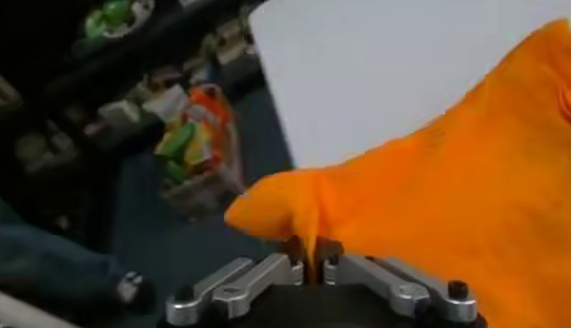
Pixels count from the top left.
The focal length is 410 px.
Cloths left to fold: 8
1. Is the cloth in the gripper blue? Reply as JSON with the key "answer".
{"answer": "no"}
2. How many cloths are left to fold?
8 cloths
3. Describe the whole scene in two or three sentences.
A gripper at the bottom of the view is holding the edge of a bright orange cloth, which lies partly over a white surface. In the blurry, dark background there is a bin filled with colorful items, along with shelves holding other things.
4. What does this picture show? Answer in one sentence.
It shows a close view of a gripper pinching a piece of orange cloth next to a white surface.
5. Between the point at x=486, y=202 and the point at x=459, y=306, what's closest to the camera?
It's the point at x=459, y=306.
